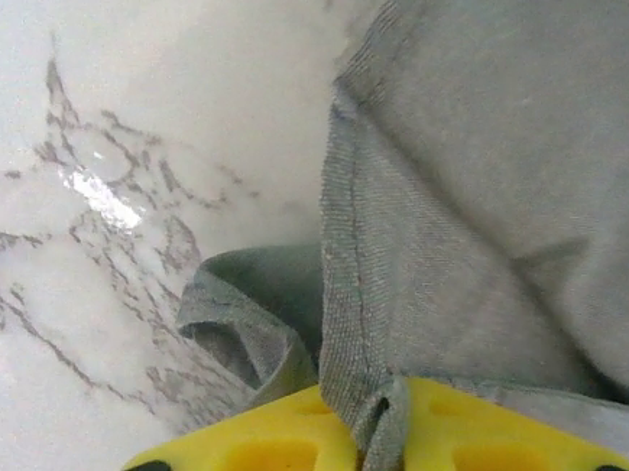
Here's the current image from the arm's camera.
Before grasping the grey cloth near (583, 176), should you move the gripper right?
yes

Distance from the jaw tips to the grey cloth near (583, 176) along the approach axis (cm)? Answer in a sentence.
The approach depth from the fingertips to the grey cloth near (583, 176) is about 4 cm.

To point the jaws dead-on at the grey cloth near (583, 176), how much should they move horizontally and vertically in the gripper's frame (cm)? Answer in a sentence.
Aligning the claw with the grey cloth near (583, 176) in the gripper's own frame takes 4 cm to the right and 3 cm up.

